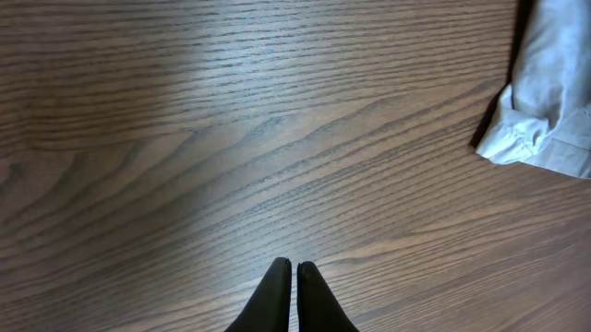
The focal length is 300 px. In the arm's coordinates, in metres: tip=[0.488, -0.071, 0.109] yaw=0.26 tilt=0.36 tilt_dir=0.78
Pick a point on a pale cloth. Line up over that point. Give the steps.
Pale cloth: pixel (538, 133)
Spot straight below the gripper: (241, 171)
Error right in the image ≈ 0.247 m
Error up in the image ≈ 0.018 m
Image right, in the arm's axes = (cos(yaw), sin(yaw)) = (cos(0.26), sin(0.26)) = (0.966, 0.257)
Image up, in the arm's axes = (-sin(yaw), cos(yaw)) = (-0.257, 0.966)
Move = error right * image right + error up * image up = 0.247 * (0.966, 0.257) + 0.018 * (-0.257, 0.966) = (0.234, 0.081) m
New position = tip + move = (0.488, -0.071) + (0.234, 0.081) = (0.722, 0.010) m
Length of the move = sqrt(0.234^2 + 0.081^2) = 0.248 m
Lined up before moving (within 0.02 m)? 0.248 >= 0.02, so no
